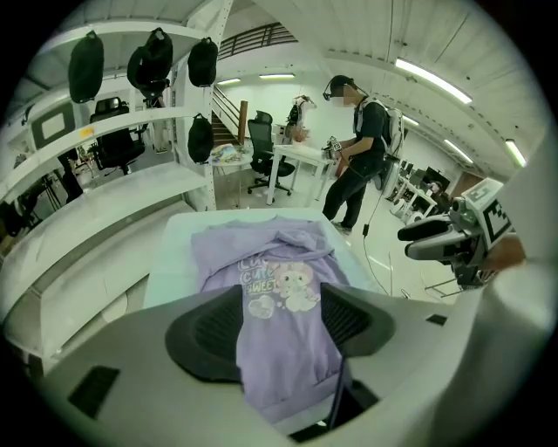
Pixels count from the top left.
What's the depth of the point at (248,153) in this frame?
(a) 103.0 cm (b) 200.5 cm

(a) 103.0 cm

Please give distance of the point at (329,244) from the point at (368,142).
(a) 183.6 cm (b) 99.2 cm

(b) 99.2 cm

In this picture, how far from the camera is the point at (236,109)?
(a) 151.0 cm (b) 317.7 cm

(b) 317.7 cm

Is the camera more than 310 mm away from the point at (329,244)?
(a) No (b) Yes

(b) Yes

